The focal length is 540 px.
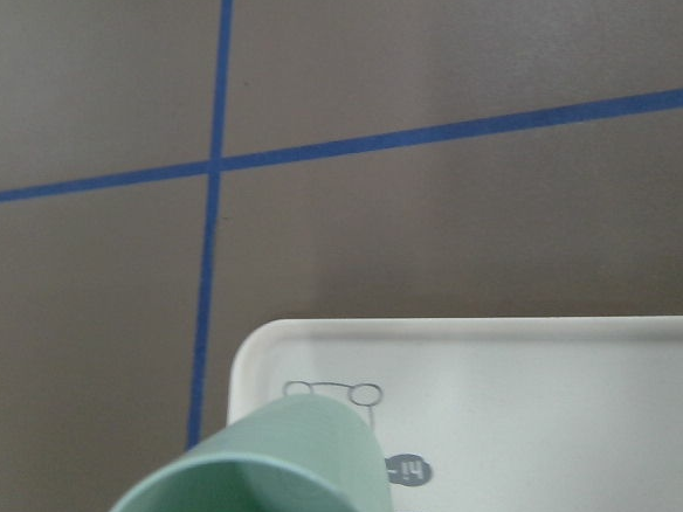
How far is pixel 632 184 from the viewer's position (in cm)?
27.9

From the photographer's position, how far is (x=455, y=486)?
11.34 inches

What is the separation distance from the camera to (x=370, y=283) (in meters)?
0.331

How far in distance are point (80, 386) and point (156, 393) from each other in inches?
2.94

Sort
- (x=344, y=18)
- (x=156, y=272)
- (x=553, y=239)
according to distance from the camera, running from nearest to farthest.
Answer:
(x=553, y=239) → (x=344, y=18) → (x=156, y=272)

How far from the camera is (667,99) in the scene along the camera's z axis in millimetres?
278

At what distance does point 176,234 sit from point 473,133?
0.223 meters

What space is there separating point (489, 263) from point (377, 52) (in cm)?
16.0

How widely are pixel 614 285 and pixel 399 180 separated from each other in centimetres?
13.5

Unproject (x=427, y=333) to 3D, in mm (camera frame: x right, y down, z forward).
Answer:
(49, 44, 306)

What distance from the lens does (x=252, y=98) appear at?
15.40 inches

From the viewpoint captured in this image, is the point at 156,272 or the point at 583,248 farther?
the point at 156,272

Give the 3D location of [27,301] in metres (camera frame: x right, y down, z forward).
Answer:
(-0.263, 0.038, 0.454)

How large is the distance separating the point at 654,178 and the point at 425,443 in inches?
7.30

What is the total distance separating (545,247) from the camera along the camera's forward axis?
29.2 cm

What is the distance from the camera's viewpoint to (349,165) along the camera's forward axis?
1.146 ft

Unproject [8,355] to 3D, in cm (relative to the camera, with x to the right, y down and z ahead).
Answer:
(-27.7, 8.3, 45.2)

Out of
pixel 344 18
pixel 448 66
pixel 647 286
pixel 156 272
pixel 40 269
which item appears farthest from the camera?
pixel 40 269

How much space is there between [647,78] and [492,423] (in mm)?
201

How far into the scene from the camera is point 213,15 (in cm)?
42.0

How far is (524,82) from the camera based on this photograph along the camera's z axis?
31.1 cm

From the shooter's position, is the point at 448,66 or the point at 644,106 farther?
the point at 448,66
